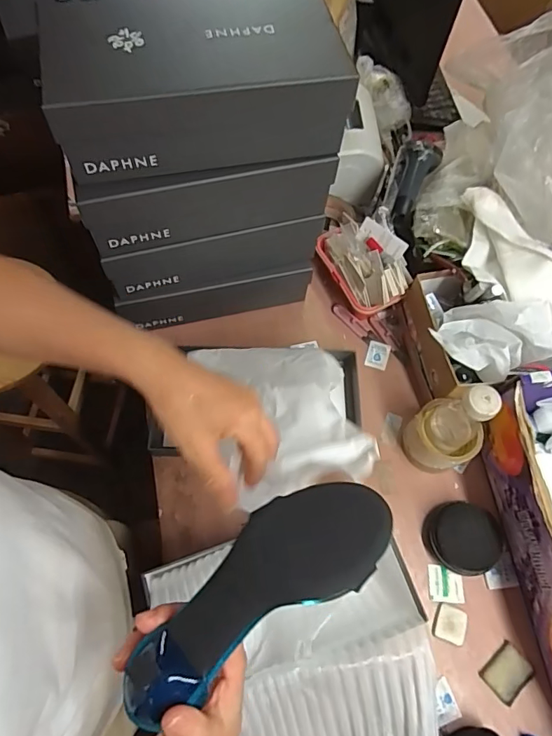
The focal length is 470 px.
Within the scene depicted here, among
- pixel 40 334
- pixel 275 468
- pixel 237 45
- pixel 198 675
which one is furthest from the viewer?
pixel 237 45

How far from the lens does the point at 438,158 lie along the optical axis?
72.9 centimetres

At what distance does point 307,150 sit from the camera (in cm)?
52.8

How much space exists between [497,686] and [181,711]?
0.476 meters

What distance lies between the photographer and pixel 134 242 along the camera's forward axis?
57.4cm

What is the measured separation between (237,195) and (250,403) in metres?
0.298

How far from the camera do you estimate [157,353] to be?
362mm

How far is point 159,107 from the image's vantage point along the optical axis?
1.450 ft

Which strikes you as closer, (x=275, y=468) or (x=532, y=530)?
(x=275, y=468)

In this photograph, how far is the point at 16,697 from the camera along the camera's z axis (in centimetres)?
27.8

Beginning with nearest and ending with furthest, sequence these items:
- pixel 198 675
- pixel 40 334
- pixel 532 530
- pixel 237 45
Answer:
pixel 198 675 < pixel 40 334 < pixel 237 45 < pixel 532 530

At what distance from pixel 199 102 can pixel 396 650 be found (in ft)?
1.961

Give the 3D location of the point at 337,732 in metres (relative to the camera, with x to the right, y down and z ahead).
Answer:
(0.068, 0.404, 0.523)

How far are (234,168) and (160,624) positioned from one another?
0.448 m

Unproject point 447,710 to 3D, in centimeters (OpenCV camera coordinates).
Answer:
(20.9, 41.7, 57.3)

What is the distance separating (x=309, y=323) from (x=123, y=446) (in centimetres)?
75.2

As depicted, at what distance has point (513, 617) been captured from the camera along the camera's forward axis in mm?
620

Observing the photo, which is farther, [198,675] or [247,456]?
[247,456]

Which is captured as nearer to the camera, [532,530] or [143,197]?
[143,197]

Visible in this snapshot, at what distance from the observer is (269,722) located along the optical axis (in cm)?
49.8

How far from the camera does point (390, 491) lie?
680 millimetres

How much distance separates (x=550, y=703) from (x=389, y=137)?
0.958m

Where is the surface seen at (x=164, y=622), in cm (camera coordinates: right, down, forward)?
(-7.8, 17.9, 33.0)
